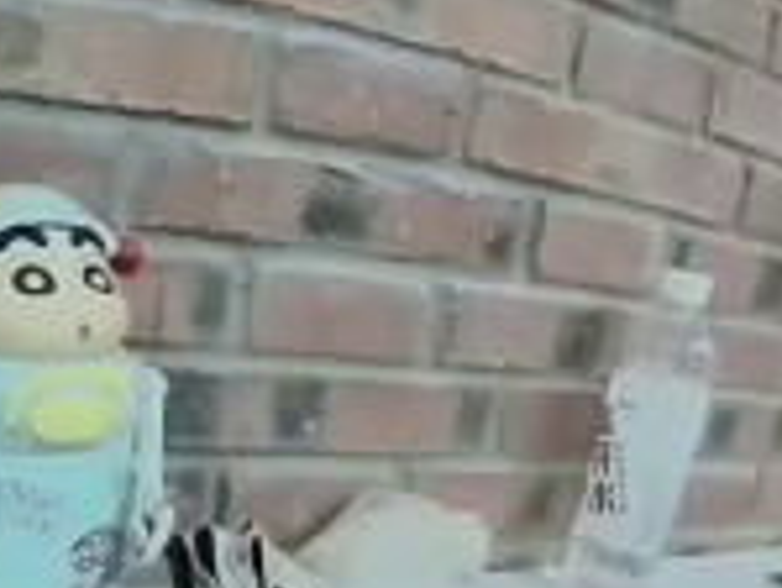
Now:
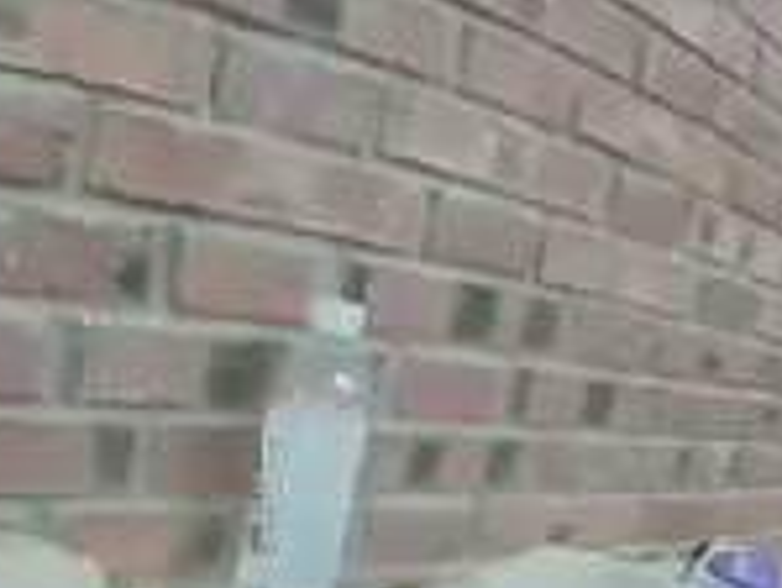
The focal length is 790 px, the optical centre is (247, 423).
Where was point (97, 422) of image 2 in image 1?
[461, 385]
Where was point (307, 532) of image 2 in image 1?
[649, 492]
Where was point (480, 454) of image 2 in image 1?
[767, 421]
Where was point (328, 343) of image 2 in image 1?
[674, 311]
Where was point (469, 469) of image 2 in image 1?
[757, 437]
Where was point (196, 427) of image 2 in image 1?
[543, 392]
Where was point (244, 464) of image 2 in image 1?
[584, 427]
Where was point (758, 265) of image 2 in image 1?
out of view
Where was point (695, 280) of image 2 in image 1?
out of view
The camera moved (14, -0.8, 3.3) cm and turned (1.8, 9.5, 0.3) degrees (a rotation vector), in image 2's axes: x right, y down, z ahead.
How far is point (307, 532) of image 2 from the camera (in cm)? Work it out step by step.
In image 1: (649, 492)
Lens distortion: too large to triangulate
Depth ~ 47.5 cm
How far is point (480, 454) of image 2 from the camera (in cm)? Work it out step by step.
In image 1: (767, 421)
Lens distortion: too large to triangulate
Depth ~ 62.0 cm
